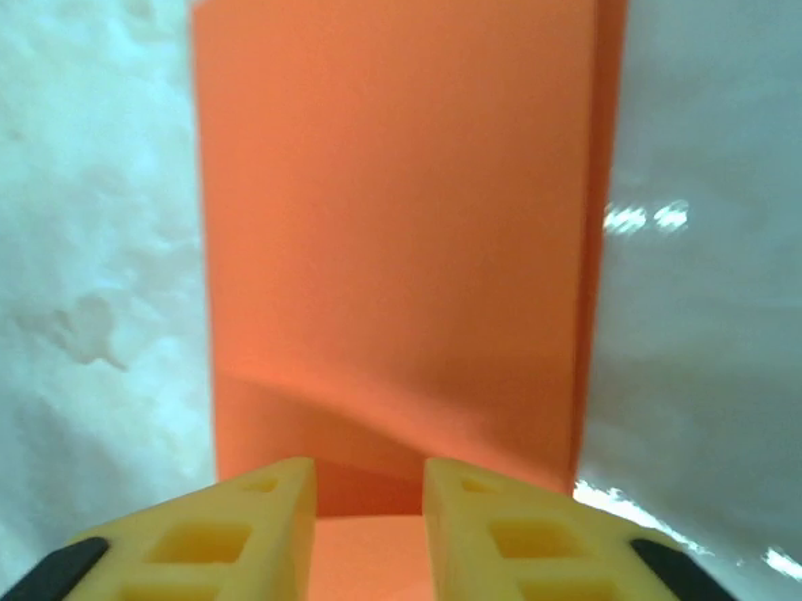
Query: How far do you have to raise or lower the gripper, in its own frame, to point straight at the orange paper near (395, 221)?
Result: Up 35 millimeters
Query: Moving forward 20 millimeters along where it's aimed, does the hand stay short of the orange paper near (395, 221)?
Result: Yep
